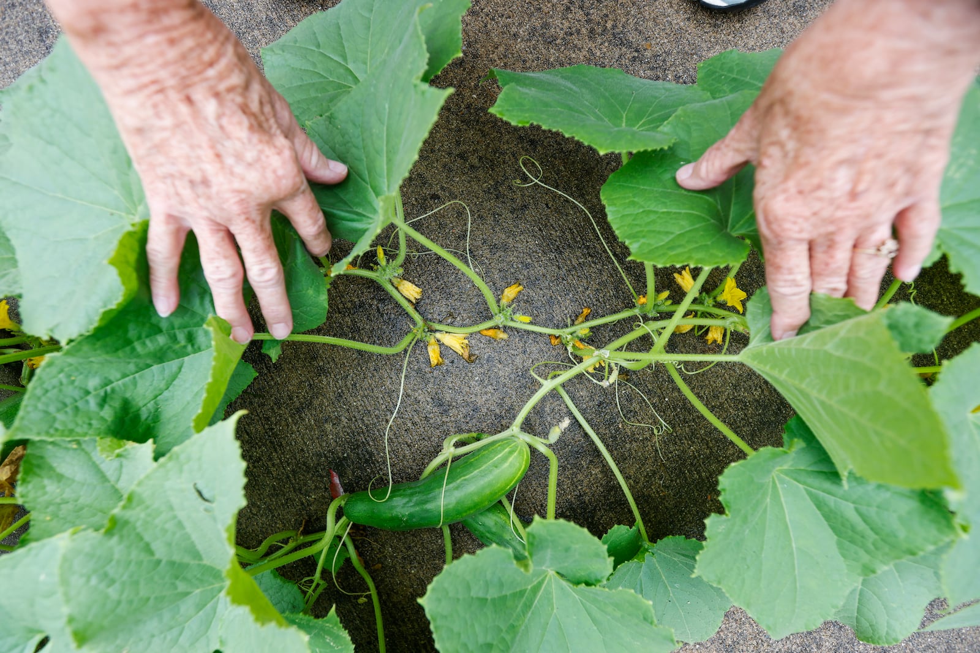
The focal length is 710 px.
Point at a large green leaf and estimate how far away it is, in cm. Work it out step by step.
Position in the image: (808, 535)
Edges: (701, 553), (948, 512)
Size in pixels = sqrt((948 - 701)^2 + (553 - 512)^2) = 250 px
Actual size ≈ 13.9 cm
Distance = focal length * actual size / size in pixels = 710 * 13.9 / 250 = 39.5 cm
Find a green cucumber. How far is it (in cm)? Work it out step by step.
Position in the image: (458, 494)
Edges: (354, 522), (530, 459)
Size in pixels = sqrt((530 - 354)^2 + (522 - 459)^2) = 187 px
Actual size ≈ 13.4 cm
Distance = focal length * actual size / size in pixels = 710 * 13.4 / 187 = 50.9 cm
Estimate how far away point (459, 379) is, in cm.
56.2
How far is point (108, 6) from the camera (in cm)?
31.9
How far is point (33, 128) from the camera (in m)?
0.383
